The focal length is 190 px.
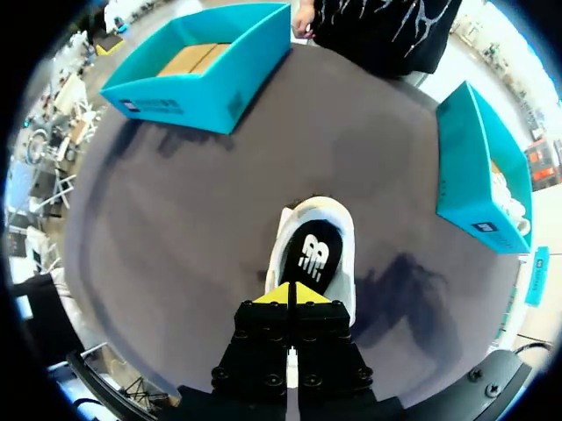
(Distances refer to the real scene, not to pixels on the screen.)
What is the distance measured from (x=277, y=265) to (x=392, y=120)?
1.136 ft

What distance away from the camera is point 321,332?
6.7 centimetres

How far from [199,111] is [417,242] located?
425mm

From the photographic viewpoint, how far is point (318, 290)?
21.1cm

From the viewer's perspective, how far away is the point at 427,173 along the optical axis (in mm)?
290

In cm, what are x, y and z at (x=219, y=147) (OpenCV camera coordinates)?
(-12.7, -11.7, 28.4)

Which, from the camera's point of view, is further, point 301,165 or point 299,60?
point 299,60

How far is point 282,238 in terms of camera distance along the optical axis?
0.591 ft

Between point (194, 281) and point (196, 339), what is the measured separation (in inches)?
4.61

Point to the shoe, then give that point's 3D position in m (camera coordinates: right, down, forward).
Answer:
[345,263], at (0.054, 0.050, 0.184)

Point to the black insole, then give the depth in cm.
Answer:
(312, 253), 20.0 cm

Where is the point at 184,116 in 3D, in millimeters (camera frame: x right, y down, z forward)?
(-188, -173, 246)

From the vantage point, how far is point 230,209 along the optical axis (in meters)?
0.272

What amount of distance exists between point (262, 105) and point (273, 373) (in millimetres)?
361

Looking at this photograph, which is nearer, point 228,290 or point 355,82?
point 228,290

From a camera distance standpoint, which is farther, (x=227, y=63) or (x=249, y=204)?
(x=249, y=204)

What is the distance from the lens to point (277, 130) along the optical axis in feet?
0.949

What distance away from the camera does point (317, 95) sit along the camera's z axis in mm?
301

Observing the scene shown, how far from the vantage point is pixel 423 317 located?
259 millimetres
